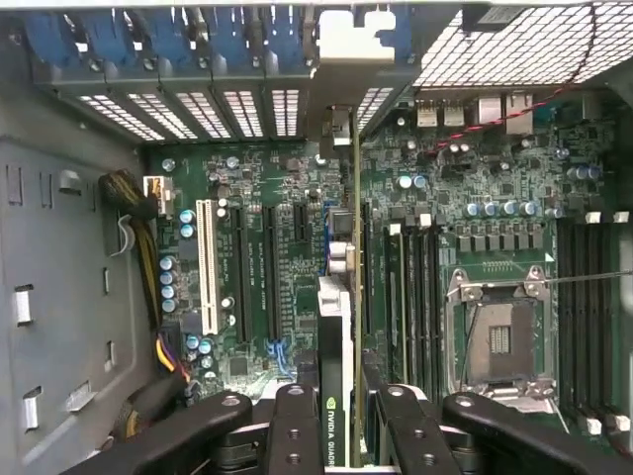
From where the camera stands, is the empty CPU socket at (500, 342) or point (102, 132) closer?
Point (102, 132)
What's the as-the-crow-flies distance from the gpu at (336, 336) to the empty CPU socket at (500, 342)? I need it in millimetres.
Around 189 mm
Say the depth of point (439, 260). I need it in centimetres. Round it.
Around 27 cm
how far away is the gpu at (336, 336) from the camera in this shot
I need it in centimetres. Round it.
Around 13 cm
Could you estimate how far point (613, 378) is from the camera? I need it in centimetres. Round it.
Around 28 cm
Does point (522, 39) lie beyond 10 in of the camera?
No
